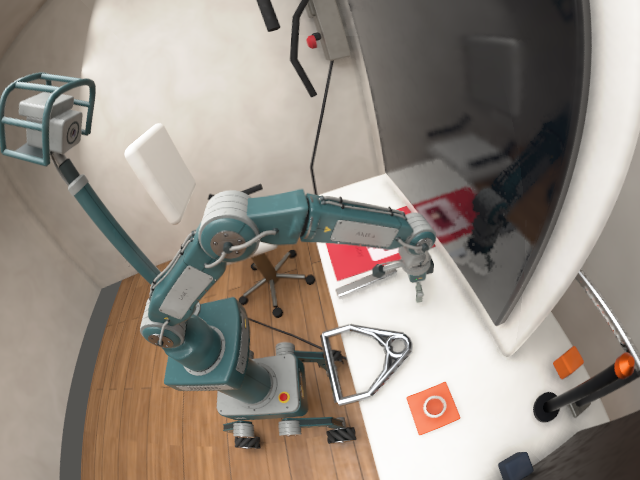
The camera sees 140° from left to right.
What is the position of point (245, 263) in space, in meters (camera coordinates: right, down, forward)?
(-0.639, 0.201, 2.171)

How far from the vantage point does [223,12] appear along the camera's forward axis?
123.2 centimetres

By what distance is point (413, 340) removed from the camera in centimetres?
56.3

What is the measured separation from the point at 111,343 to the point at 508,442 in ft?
9.820

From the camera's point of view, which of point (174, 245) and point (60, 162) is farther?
point (174, 245)

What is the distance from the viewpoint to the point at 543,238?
26.1cm

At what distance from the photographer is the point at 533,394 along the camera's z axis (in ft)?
1.190

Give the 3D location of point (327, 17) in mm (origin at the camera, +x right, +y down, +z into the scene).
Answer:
(49, -1459, 1276)

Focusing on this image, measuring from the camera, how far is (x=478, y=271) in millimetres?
469

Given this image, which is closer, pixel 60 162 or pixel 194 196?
pixel 60 162

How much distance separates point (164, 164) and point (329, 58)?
4.130 ft

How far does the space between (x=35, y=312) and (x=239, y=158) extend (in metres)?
2.772

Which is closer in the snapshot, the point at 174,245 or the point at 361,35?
the point at 361,35

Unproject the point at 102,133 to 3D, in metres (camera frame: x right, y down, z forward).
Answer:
(-1.838, -0.900, 1.534)

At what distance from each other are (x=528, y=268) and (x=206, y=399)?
1.776 meters

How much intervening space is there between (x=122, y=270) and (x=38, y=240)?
47.21 inches

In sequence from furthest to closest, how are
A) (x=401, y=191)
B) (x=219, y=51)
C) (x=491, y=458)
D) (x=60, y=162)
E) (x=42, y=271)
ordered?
(x=42, y=271)
(x=219, y=51)
(x=401, y=191)
(x=60, y=162)
(x=491, y=458)

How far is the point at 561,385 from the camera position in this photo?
34.1cm

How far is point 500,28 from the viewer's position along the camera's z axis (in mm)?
178

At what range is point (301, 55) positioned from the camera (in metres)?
1.565

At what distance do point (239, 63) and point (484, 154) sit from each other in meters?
1.841

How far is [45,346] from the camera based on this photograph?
1.455m

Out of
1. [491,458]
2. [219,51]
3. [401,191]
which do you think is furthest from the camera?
[219,51]
